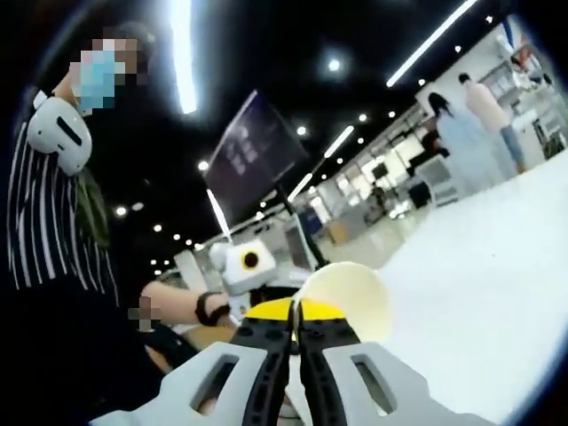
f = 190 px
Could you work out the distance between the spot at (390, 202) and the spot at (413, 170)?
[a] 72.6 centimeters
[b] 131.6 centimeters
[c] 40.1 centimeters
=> [b]
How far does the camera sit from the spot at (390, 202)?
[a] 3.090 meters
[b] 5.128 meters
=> [b]
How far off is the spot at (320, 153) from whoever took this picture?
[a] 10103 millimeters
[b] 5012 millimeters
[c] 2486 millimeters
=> [b]
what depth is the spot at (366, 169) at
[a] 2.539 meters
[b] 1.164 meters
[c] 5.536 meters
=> [c]
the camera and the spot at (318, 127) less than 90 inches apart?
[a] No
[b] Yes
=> [a]
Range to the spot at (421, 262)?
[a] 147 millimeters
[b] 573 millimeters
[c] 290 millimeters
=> [b]
